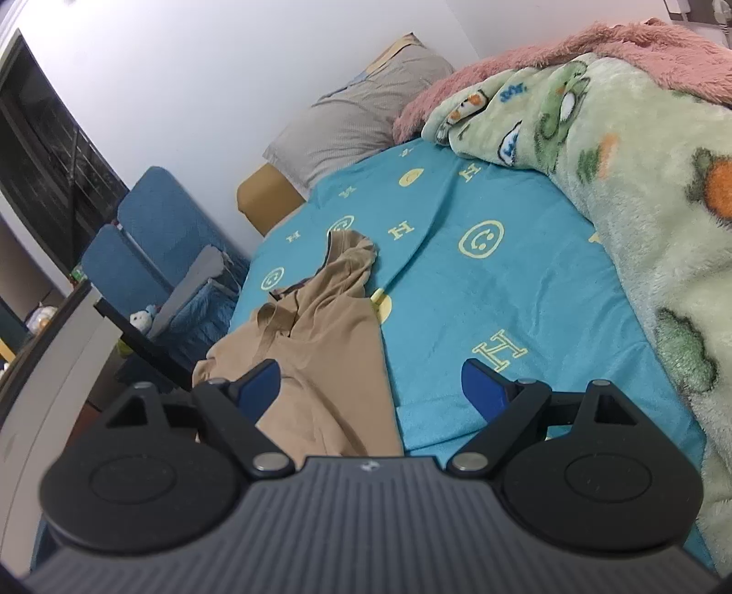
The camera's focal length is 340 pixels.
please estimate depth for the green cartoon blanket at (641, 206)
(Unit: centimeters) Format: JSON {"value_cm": 18.7}
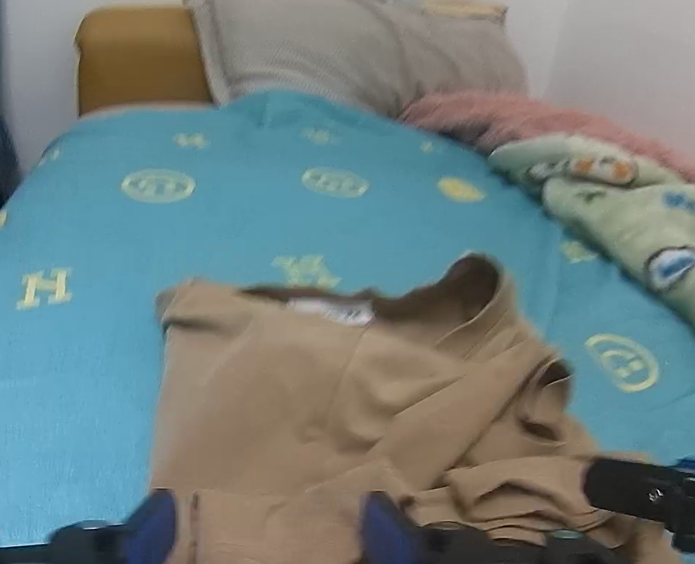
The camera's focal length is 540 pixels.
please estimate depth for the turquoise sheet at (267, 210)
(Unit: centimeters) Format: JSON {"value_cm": 51.9}
